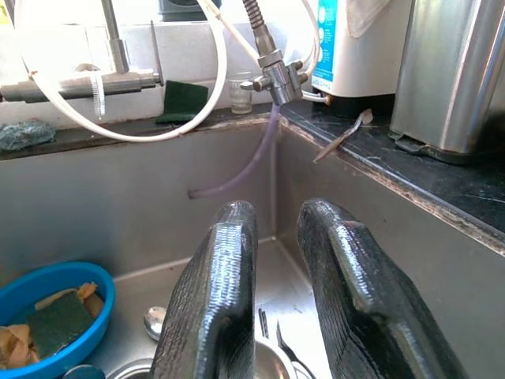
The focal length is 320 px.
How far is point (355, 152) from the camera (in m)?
0.332
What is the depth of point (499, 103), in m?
0.286
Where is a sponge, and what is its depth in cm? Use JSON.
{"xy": [55, 321], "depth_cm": 40.8}
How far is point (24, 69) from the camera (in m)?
0.370
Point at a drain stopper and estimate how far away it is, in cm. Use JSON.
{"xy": [156, 320], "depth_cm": 42.1}
